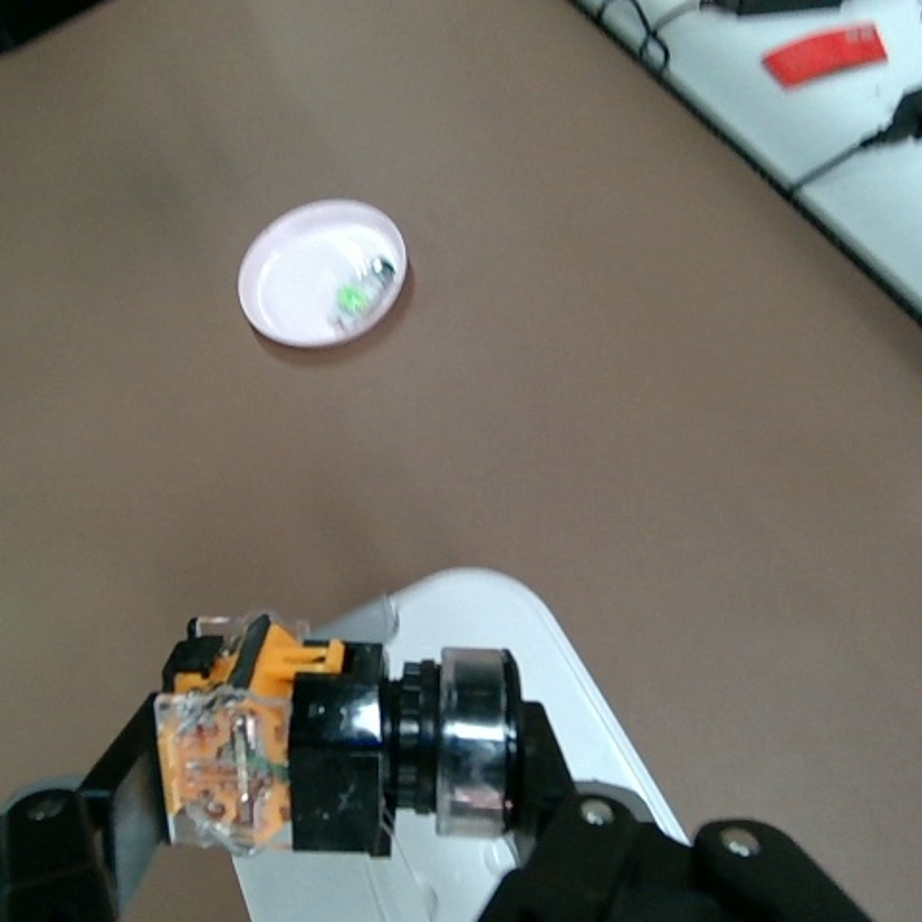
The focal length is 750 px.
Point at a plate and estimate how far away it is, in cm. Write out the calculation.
Pixel: (323, 273)
Opposite edges: (239, 273), (404, 273)
Size in the image = 404 - 239 = 165 px
Physical size ≈ 18.1 cm
Depth = focal length * physical size / size in the image = 750 * 18.1 / 165 = 82.3 cm
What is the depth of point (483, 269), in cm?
76.6
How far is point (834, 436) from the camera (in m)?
0.620
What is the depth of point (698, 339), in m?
0.684
